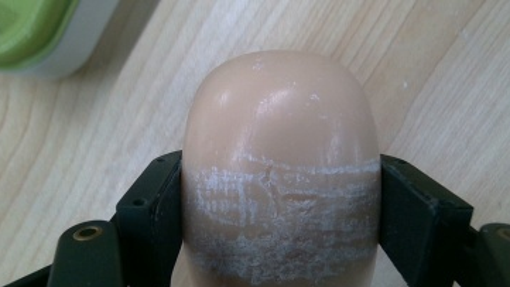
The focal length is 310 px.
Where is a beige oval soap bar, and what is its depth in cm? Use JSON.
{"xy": [281, 166], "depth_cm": 6.5}
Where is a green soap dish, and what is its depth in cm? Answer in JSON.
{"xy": [28, 37], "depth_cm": 8.6}
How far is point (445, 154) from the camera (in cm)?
11.9
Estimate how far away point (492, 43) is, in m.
0.112
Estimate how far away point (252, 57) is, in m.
0.074
